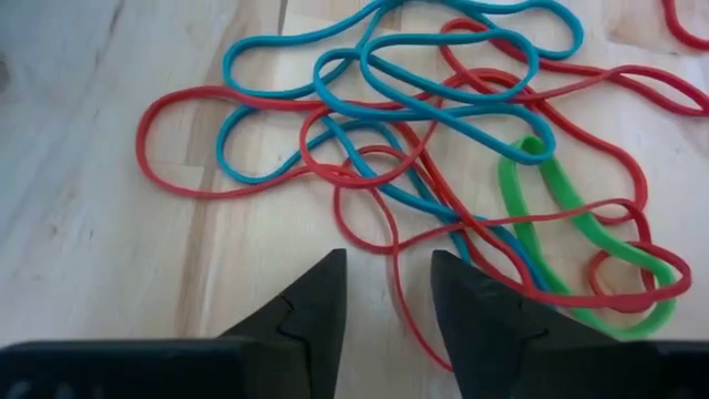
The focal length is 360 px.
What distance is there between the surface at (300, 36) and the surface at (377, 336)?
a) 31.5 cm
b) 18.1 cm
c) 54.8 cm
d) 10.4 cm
d) 10.4 cm
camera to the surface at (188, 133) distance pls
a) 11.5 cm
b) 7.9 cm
a) 11.5 cm
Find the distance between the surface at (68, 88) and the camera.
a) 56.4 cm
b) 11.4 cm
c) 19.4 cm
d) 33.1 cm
b) 11.4 cm
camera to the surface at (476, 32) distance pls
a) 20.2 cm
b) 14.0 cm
b) 14.0 cm
